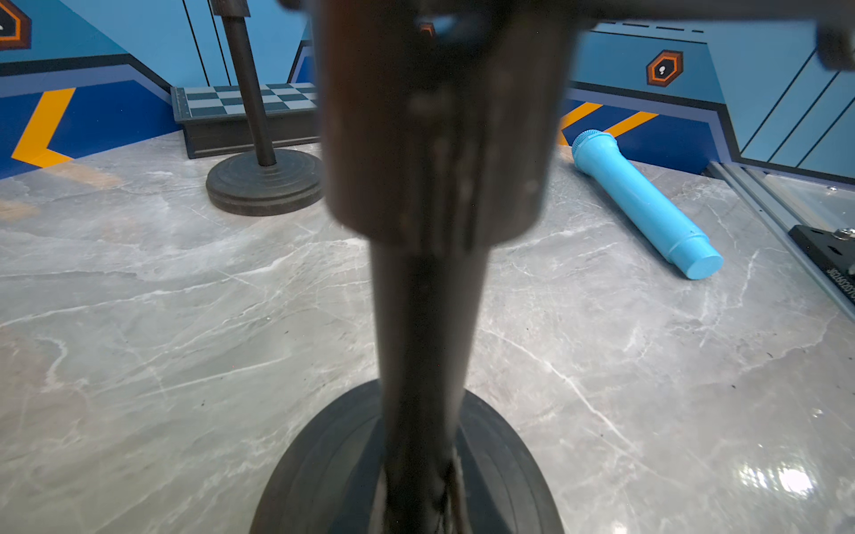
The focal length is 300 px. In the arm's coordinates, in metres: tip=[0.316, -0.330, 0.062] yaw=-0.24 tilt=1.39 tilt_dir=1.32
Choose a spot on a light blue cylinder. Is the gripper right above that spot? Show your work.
Light blue cylinder: pixel (681, 241)
Spot straight below the gripper: (409, 492)
Error right in the image ≈ 0.220 m
Error up in the image ≈ 0.160 m
Image right, in the arm's axes = (cos(yaw), sin(yaw)) = (cos(-0.24), sin(-0.24)) = (0.971, -0.238)
Image up, in the arm's axes = (-sin(yaw), cos(yaw)) = (0.238, 0.971)
Move = error right × image right + error up × image up = 0.220 × (0.971, -0.238) + 0.160 × (0.238, 0.971) = (0.252, 0.103) m
Goal = tip + move = (0.316, -0.330) + (0.252, 0.103) = (0.568, -0.227) m
Length of the move = √(0.252² + 0.103²) = 0.272 m
Lined up (within 0.02 m)? 0.272 ≥ 0.02, so no
